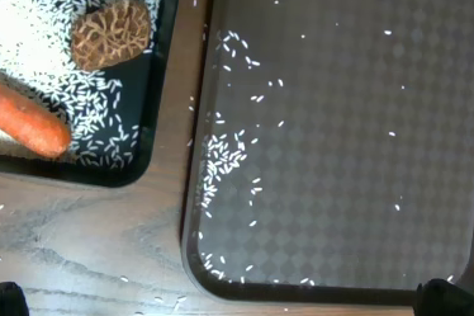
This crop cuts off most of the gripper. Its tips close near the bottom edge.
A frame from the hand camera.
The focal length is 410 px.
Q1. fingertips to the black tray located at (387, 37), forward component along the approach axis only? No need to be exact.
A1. 12 inches

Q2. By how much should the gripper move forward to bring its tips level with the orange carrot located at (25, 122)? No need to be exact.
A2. 7 inches

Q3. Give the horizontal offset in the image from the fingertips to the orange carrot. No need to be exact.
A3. 5 inches left

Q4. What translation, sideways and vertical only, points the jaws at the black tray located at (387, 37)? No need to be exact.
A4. 6 inches right; 0 inches up

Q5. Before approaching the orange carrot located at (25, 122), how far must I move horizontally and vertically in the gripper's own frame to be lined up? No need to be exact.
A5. 5 inches left; 1 inch down

